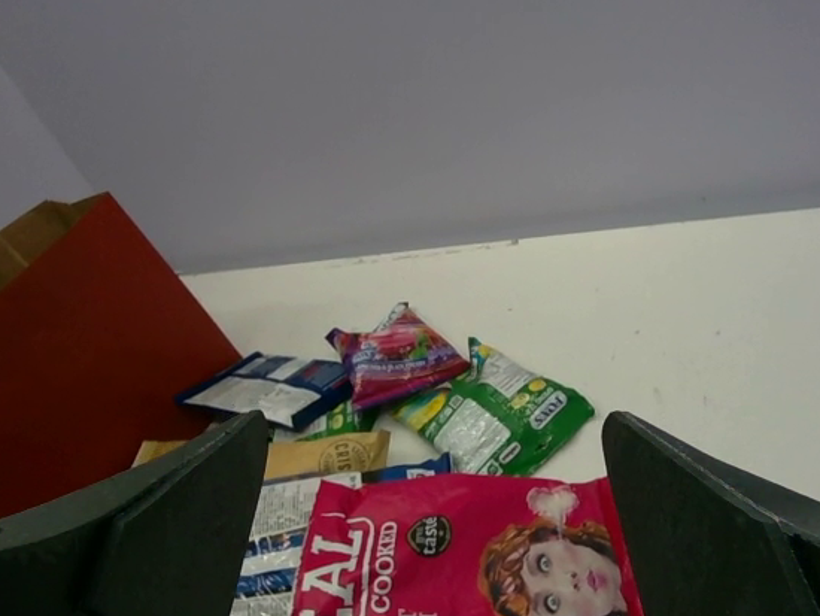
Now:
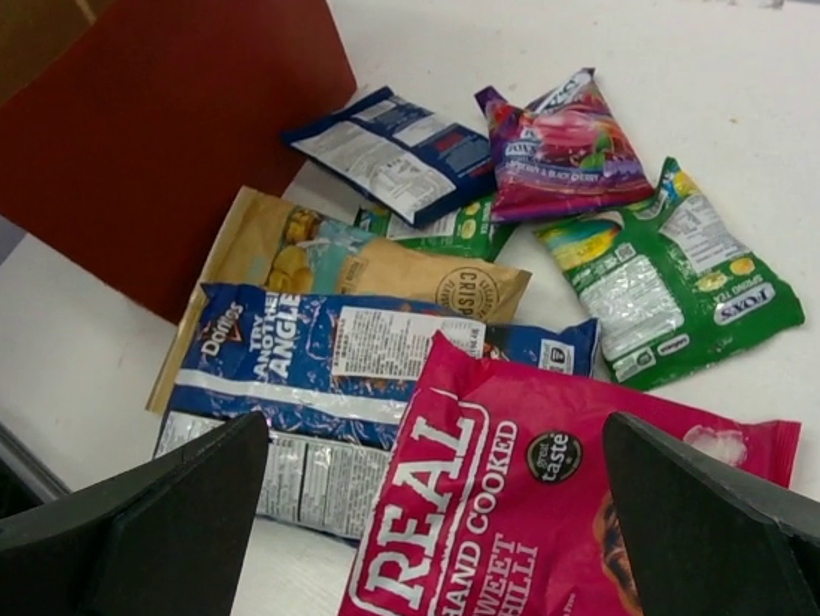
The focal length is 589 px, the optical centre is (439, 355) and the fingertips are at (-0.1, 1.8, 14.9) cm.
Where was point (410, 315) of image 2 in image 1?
[299, 481]
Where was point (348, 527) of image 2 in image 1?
out of view
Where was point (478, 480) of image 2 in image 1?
[372, 566]
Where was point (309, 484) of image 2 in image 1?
out of view
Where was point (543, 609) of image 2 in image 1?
out of view
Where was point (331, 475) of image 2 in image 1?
out of view
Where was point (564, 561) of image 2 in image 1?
out of view
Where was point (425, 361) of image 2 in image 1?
[314, 500]
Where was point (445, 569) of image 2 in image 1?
out of view
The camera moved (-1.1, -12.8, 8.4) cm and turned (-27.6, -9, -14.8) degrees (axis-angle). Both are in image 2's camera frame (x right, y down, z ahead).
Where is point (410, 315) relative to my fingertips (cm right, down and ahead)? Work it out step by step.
Match in image 1: (299, 481)
Lens distortion: small
With the camera's turn undone = (299, 481) rotated by (27.6, 9, 14.8) degrees = (402, 166)
Parallax in y = 166 − 315 = -149 px
Pixels from centre = 166 − 355 = -189 px
Depth = (focal length × move down − pixels from centre × move ahead) ÷ parallax = (589 × (-12.8) − (-189) × 8.4) ÷ (-149) = (-7539.2 − (-1587.6)) ÷ (-149) = -5951.6 ÷ (-149) = 39.9 cm
Right of the camera = (x − centre x) × depth ÷ focal length = (410 − 439) × 39.9 ÷ 589 = -2.0 cm
Down from the camera = (y − centre y) × depth ÷ focal length = (315 − 355) × 39.9 ÷ 589 = -2.7 cm
Offset = (right, down, depth) − fingertips = (-2.0, -2.7, 39.9) − (-0.1, 1.8, 14.9) = (-1.9, -4.5, 25.0) cm
Would closing now pinch that exact spot? no
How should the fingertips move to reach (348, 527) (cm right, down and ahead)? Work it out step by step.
Match in image 1: out of view, so can't triangulate
Depth by eye ≈ 37.6 cm
Right of the camera = (x − centre x) × depth ÷ focal length = (348 − 439) × 37.6 ÷ 589 = -5.8 cm
Down from the camera = (y − centre y) × depth ÷ focal length = (527 − 355) × 37.6 ÷ 589 = 11.0 cm
Offset = (right, down, depth) − fingertips = (-5.8, 11.0, 37.6) − (-0.1, 1.8, 14.9) = (-5.7, 9.2, 22.7) cm
Would closing now pinch that exact spot? no
